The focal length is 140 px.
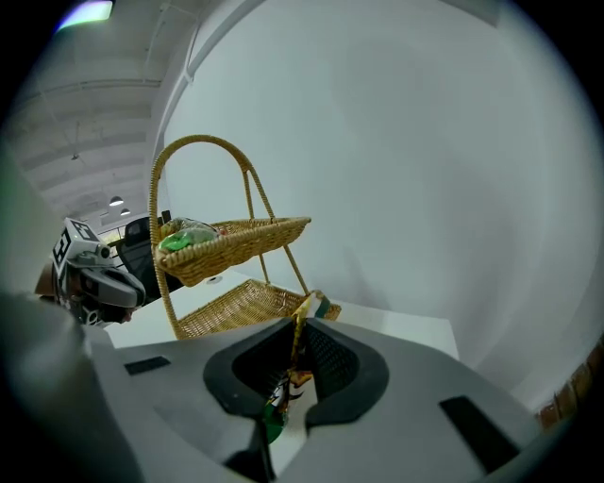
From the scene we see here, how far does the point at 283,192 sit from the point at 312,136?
6.54 inches

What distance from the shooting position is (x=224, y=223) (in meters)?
0.27

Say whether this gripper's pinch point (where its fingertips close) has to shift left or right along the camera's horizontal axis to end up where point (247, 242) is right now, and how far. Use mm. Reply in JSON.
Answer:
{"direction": "left", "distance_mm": 38}

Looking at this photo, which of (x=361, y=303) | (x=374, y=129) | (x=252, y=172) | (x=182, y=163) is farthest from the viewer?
(x=182, y=163)

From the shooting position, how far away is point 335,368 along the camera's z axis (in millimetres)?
64

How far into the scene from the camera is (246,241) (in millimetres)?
109

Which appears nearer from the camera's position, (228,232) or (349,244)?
(228,232)

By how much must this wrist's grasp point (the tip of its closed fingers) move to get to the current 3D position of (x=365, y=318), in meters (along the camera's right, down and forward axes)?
(0.141, 0.100, 0.163)

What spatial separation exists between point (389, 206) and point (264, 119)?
1.400ft

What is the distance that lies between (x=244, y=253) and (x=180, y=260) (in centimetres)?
5.4

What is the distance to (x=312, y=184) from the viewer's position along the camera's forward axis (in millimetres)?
332

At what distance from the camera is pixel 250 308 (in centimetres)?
30.5

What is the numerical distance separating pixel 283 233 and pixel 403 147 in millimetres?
279

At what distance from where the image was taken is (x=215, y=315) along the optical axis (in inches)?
10.73

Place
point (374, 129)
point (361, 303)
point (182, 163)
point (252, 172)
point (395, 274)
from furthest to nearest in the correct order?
point (182, 163) > point (361, 303) > point (395, 274) > point (374, 129) > point (252, 172)

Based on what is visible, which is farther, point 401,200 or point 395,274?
point 395,274

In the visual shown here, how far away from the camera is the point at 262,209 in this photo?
0.45 metres

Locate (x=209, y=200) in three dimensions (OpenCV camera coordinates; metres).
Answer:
(-0.476, -0.235, 0.634)

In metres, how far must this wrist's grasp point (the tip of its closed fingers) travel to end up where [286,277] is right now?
0.37

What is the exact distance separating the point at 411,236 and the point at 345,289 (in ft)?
0.68

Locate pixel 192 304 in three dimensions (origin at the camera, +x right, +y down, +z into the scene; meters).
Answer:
(-0.339, 0.178, 0.357)

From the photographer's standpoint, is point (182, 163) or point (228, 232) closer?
point (228, 232)

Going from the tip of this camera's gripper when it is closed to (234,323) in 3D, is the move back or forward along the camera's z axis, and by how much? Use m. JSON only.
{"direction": "forward", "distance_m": 0.157}

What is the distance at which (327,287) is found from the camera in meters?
0.40

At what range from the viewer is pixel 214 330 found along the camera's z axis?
0.24 meters

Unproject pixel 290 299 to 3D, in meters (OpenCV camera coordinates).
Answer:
(-0.026, 0.116, 0.298)

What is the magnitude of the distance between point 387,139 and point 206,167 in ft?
2.48
